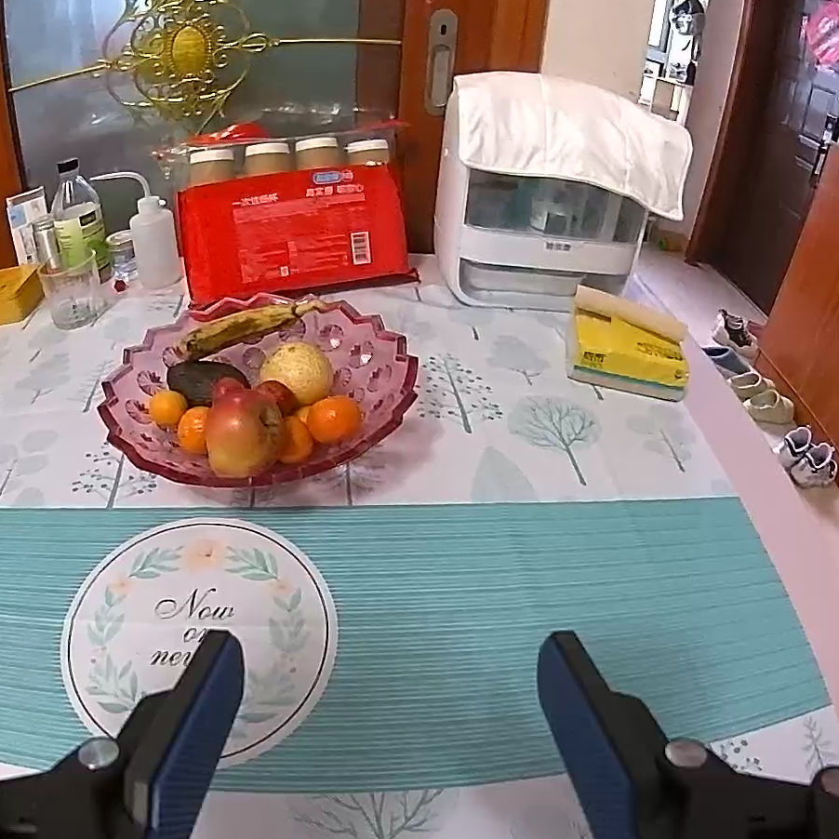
**If only the left half of the picture were kept, would the apple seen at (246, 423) be cropped out? Format: JSON**
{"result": "no"}

**If an object at the centre and the apple were listed from right to left, would the apple be listed after or before the centre object? Format: JSON**
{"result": "after"}

